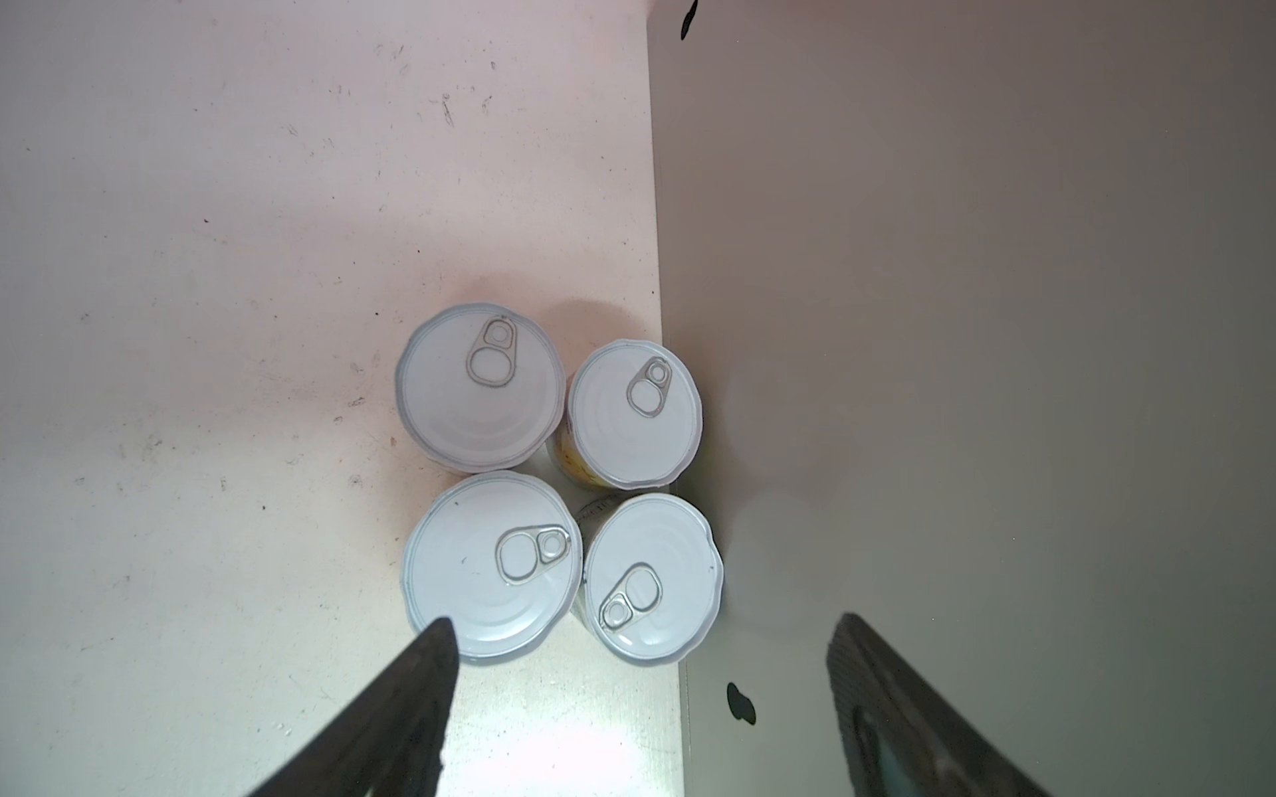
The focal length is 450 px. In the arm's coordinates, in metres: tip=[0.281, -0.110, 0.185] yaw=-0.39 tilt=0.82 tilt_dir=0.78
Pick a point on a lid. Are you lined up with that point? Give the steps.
Lid: pixel (494, 543)
Where the gripper would land if it went straight down: (535, 586)
Error right in the picture ≈ -0.019 m
Error up in the picture ≈ 0.017 m
Picture right, in the arm's axes = (cos(yaw), sin(yaw)) = (cos(-0.39), sin(-0.39)) = (0.925, -0.380)
Picture up, in the arm's axes = (-sin(yaw), cos(yaw)) = (0.380, 0.925)
Move = error right × picture right + error up × picture up = -0.019 × (0.925, -0.380) + 0.017 × (0.380, 0.925) = (-0.011, 0.023) m
New position = tip + move = (0.281, -0.110) + (-0.011, 0.023) = (0.270, -0.087) m
Length of the move = √((-0.011)² + 0.023²) = 0.025 m
Lined up (within 0.02 m)? 0.025 ≥ 0.02, so no
